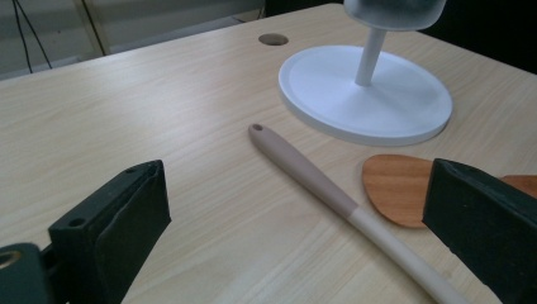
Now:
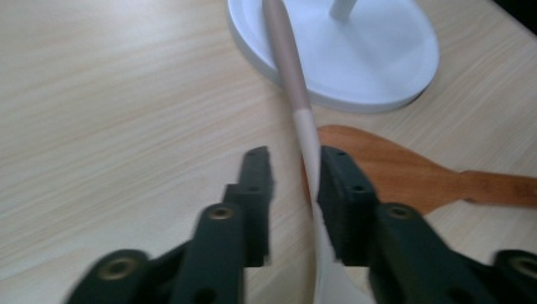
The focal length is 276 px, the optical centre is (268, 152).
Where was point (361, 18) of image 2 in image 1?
[380, 82]
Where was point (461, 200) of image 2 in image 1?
hidden
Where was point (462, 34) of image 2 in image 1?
[466, 81]
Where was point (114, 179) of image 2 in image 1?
[227, 208]
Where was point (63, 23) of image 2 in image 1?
[175, 117]
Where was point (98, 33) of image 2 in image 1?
[197, 119]
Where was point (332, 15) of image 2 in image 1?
[358, 84]
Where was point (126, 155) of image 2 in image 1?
[232, 192]
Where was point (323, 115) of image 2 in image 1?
[370, 150]
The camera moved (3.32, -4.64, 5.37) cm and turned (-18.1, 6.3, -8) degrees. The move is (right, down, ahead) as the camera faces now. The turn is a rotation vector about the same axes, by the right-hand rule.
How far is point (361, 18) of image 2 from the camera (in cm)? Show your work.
Match in image 1: (380, 82)
Lens distortion: small
Without the rotation = (380, 82) rotated by (18.1, -6.3, 8) degrees = (374, 0)
Parallax in y = 0 − 18 = -18 px
Pixels from centre = 0 − 152 = -152 px
Depth = (focal length × move down − pixels from centre × move ahead) ÷ parallax = (276 × (-4.64) − (-152) × 5.37) ÷ (-18) = (-1280.64 − (-816.24)) ÷ (-18) = -464.4 ÷ (-18) = 25.8 cm
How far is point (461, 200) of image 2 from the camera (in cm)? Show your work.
Match in image 1: hidden, so can't triangulate
Depth ≈ 20.5 cm
